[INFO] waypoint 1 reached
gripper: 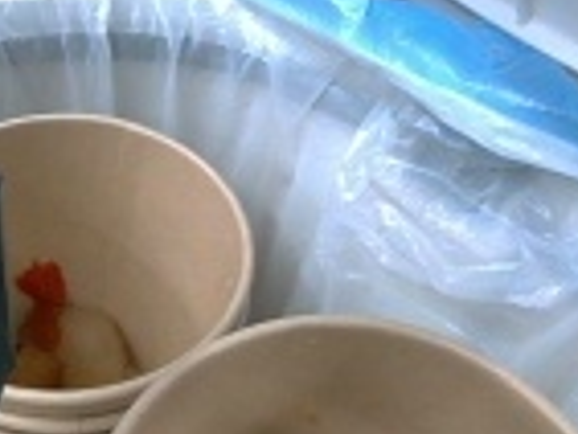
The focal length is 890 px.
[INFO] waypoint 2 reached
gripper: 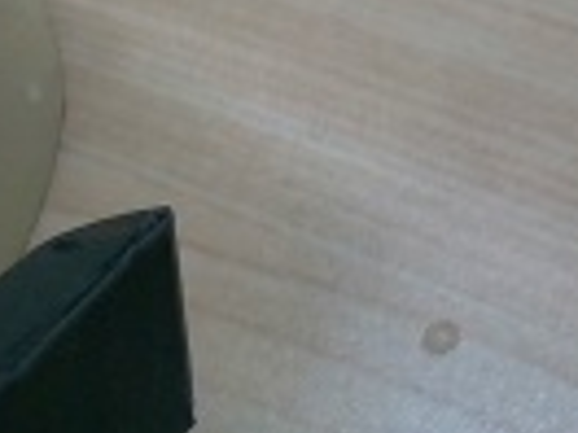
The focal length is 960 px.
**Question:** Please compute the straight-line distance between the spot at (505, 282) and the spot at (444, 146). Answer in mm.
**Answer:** Roughly 24mm in a straight line.

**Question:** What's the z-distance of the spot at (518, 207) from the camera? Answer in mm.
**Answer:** Estimated at 128mm.

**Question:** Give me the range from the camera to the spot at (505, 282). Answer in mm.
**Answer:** It's about 123mm away.

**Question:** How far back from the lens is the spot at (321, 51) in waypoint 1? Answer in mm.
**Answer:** Approximately 196mm.

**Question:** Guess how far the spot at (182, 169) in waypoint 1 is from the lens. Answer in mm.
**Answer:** 200mm or so.

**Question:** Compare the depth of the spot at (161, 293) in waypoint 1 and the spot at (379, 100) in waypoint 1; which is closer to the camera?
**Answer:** The spot at (379, 100) in waypoint 1 is closer to the camera.

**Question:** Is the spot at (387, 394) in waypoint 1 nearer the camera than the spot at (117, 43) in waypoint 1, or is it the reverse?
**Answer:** It's the spot at (387, 394) in waypoint 1.

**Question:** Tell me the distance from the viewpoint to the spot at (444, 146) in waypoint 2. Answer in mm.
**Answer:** Maybe 136mm.

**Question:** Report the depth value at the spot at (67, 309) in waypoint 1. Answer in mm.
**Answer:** It's roughly 231mm from the lens.

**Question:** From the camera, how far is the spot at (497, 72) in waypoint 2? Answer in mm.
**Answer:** I'd say 140mm.

